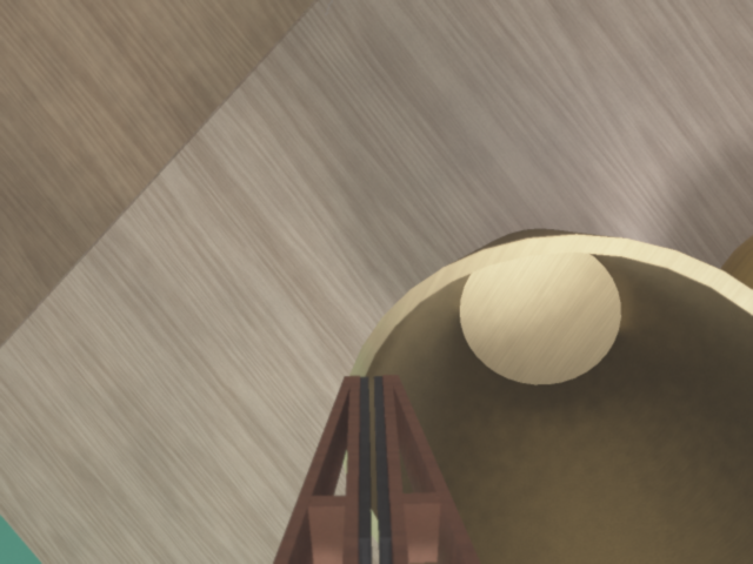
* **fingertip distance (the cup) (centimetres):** 10.5
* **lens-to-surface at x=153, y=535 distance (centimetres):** 26.7
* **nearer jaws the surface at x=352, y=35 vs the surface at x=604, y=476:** surface at x=604, y=476
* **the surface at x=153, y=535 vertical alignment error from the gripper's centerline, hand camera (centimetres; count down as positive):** 17.6
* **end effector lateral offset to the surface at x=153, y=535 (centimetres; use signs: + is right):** -11.7
